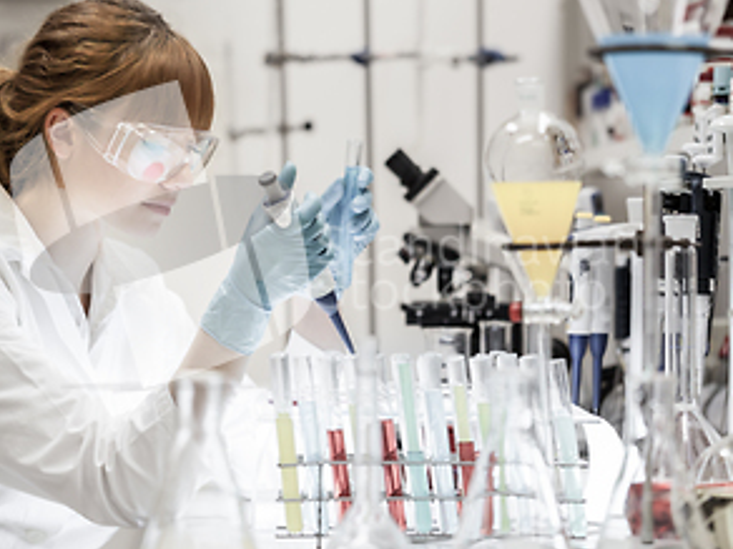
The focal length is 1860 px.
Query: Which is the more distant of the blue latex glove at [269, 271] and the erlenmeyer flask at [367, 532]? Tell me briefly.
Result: the blue latex glove
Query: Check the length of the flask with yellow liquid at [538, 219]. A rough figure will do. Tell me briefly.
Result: About 0.3 m, I think.
